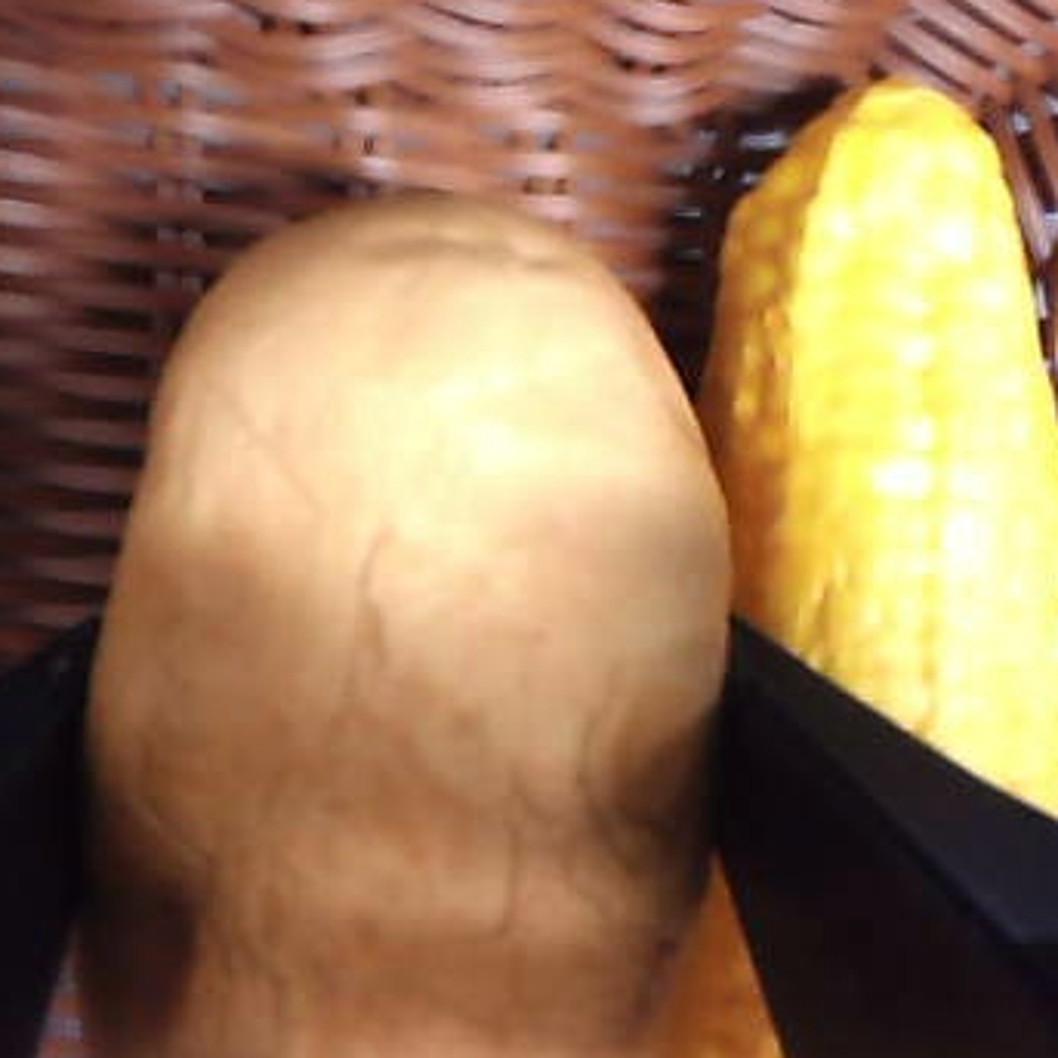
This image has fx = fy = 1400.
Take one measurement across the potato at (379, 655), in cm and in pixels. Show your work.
Physical span ≈ 4.9 cm
Edges: (97, 655), (726, 655)
Span in the image = 726 − 97 = 629 px
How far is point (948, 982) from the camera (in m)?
0.09
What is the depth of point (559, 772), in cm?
9.9
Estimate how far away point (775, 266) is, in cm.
15.8
